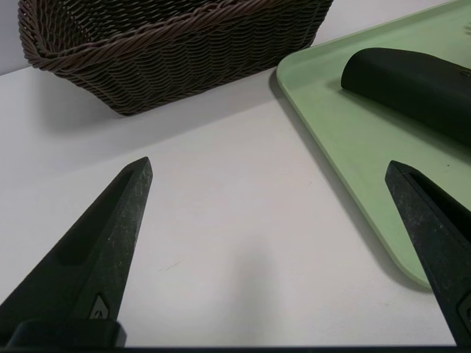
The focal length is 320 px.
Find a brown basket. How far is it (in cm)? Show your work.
Pixel: (165, 54)
Endpoints: (25, 58), (283, 58)
Apparent size = 283 − 25 = 258 px
Actual size ≈ 23.8 cm
Depth = focal length × actual size ÷ apparent size = 320 × 23.8 ÷ 258 = 29.5 cm
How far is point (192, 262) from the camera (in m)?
0.24
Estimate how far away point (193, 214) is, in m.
0.26
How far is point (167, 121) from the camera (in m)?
0.33
